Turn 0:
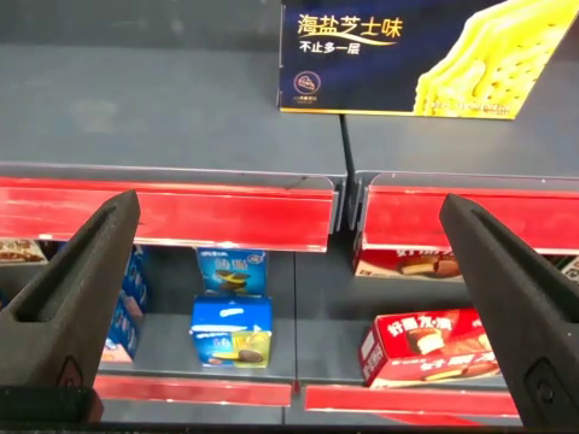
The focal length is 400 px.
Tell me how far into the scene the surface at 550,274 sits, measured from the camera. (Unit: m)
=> ~0.091 metres
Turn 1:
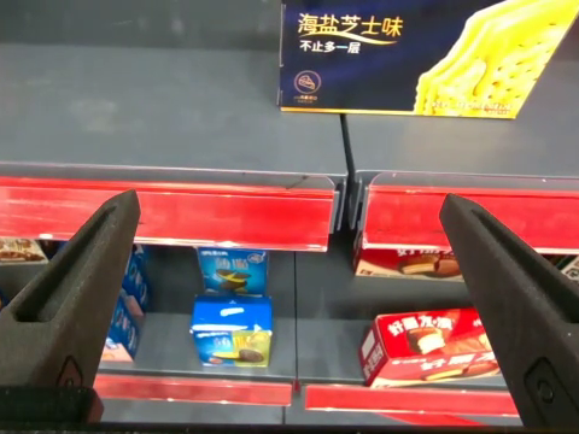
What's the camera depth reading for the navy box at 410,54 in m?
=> ~0.240 metres
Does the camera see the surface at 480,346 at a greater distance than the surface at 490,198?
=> yes
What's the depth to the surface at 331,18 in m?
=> ~0.226 metres
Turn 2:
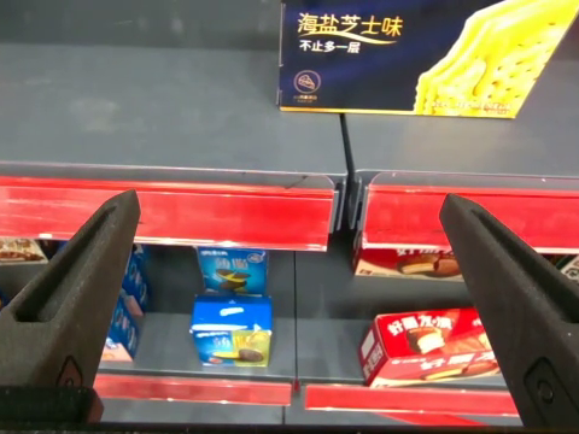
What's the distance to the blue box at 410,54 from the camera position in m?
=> ~0.241 metres
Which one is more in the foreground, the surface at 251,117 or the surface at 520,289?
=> the surface at 520,289
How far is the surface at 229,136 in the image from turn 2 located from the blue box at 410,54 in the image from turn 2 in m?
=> ~0.122 metres
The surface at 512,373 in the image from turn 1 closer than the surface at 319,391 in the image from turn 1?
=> yes
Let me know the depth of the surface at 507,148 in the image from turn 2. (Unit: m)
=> ~0.255 metres
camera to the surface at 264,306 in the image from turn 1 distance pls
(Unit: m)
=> ~0.477 metres
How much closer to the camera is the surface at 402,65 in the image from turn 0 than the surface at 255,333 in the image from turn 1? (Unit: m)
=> 0.221 metres
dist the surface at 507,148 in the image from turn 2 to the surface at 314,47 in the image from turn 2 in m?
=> ~0.138 metres
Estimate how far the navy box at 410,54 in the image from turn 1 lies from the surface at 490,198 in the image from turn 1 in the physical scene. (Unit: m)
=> ~0.098 metres
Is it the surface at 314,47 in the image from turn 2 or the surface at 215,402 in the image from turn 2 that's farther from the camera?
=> the surface at 215,402 in the image from turn 2
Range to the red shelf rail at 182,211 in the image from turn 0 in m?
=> ~0.233 metres
